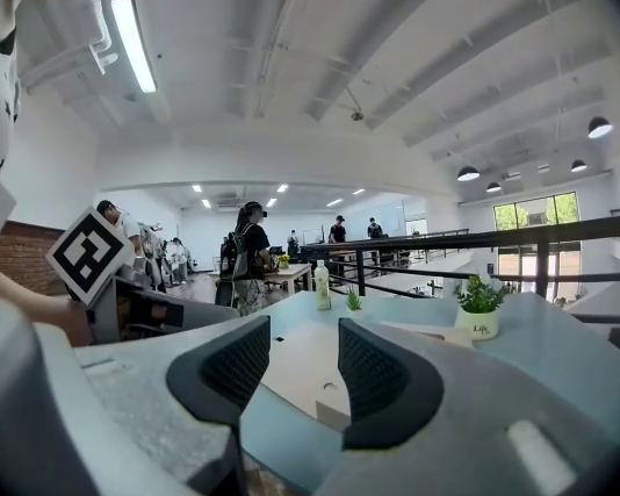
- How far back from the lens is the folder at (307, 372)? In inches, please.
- About 14.7 in.
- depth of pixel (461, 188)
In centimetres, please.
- About 554.2 cm.
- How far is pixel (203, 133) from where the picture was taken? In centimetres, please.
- About 236.7 cm.
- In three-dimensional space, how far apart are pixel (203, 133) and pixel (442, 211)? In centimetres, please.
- About 679.3 cm.
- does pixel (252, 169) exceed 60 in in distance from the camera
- Yes.
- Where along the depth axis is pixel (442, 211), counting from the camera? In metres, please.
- About 4.951 m.
